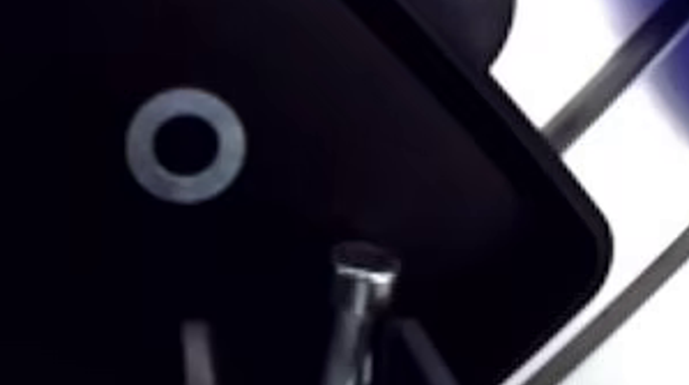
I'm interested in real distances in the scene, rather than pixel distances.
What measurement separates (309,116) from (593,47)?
67 millimetres

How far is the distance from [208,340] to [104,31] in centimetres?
6.3

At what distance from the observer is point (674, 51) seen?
19.7 centimetres

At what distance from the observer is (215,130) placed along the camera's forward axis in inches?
6.81

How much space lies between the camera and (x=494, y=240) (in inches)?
7.61

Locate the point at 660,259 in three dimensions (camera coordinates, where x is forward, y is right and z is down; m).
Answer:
(0.221, 0.083, 0.016)

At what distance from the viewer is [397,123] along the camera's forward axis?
181mm

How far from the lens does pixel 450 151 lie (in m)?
0.185

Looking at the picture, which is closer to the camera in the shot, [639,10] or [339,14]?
[339,14]

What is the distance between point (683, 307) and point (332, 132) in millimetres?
112

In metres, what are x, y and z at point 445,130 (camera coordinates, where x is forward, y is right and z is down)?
(0.183, 0.021, -0.013)

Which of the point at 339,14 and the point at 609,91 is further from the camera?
the point at 609,91

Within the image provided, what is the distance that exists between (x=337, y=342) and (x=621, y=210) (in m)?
0.077

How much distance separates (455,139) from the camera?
0.605 ft

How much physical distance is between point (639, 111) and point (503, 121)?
0.143 ft

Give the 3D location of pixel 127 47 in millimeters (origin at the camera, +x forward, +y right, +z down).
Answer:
(164, -40, -28)

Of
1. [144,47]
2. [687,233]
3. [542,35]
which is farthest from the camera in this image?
[687,233]

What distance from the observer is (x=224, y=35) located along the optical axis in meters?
0.168

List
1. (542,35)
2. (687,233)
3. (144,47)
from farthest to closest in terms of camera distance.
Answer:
1. (687,233)
2. (542,35)
3. (144,47)

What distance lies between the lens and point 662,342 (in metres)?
0.225

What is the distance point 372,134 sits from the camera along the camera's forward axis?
0.180 meters

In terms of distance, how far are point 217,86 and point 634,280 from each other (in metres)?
0.119

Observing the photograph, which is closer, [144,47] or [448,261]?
[144,47]
